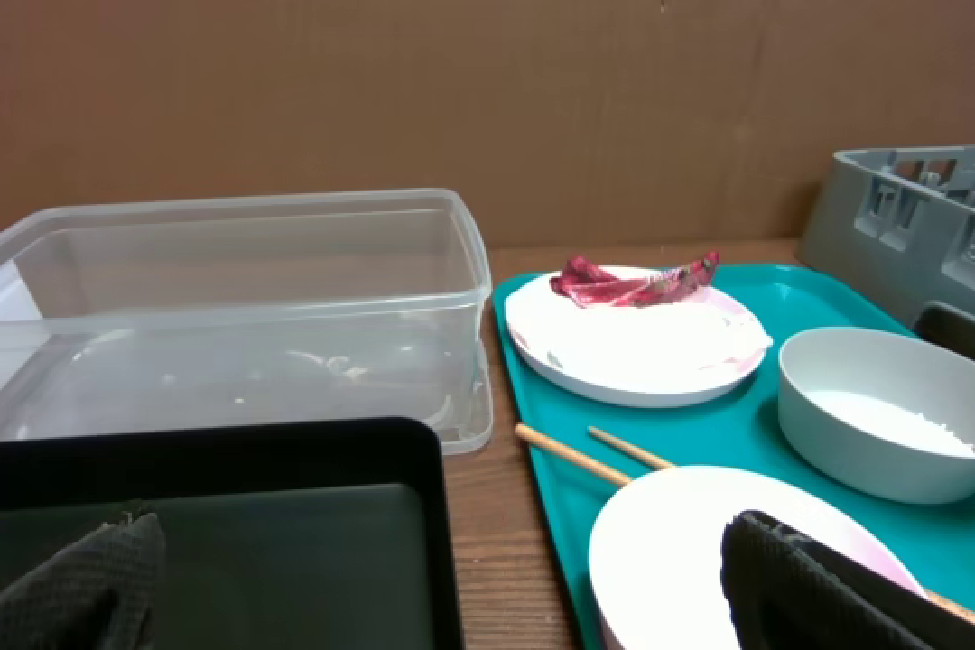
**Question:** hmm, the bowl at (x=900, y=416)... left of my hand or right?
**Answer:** Right.

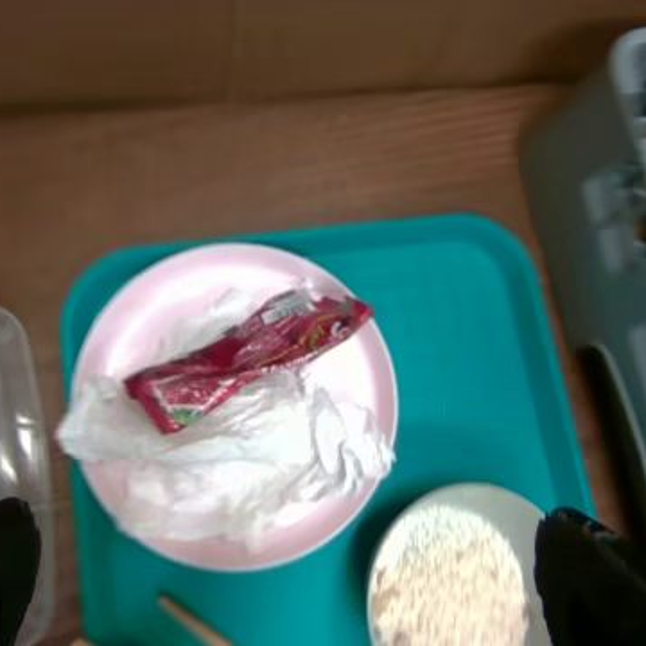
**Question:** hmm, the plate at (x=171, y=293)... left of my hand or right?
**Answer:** Left.

